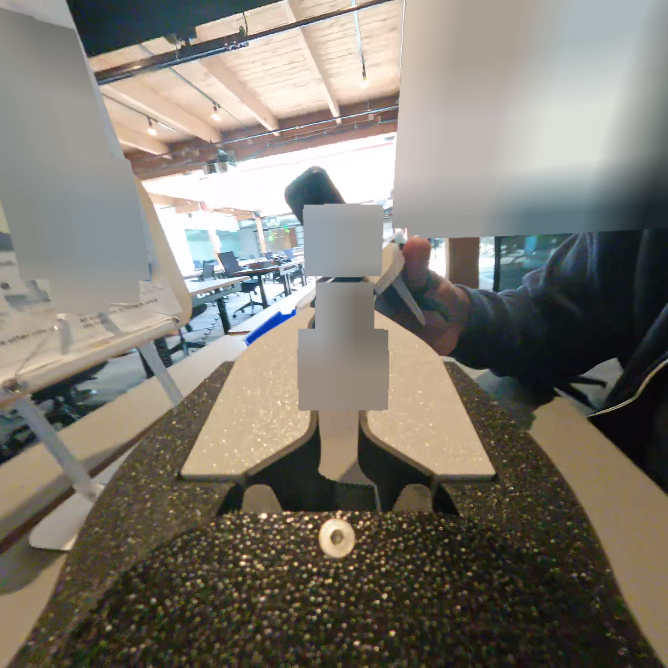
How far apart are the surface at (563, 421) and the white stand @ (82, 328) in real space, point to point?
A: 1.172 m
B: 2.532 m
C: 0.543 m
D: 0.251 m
C
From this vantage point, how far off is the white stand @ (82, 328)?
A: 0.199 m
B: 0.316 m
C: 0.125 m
B
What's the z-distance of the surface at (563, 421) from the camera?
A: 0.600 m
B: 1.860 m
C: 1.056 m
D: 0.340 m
D
